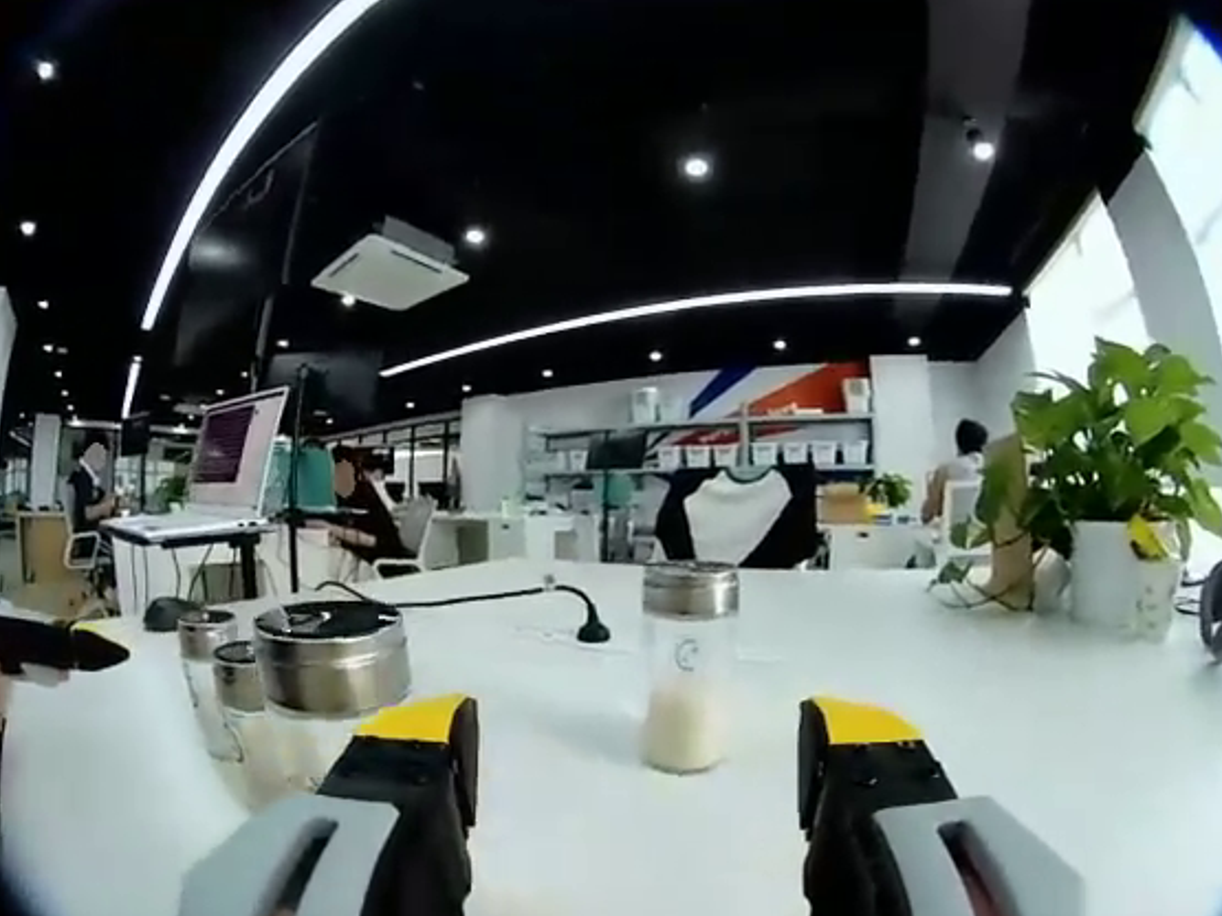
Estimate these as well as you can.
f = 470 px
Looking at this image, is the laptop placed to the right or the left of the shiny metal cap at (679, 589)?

Left.

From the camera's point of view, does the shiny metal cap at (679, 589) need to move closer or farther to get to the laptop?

Farther.

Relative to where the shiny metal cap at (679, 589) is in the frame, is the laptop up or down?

Up.

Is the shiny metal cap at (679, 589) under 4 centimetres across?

Yes.

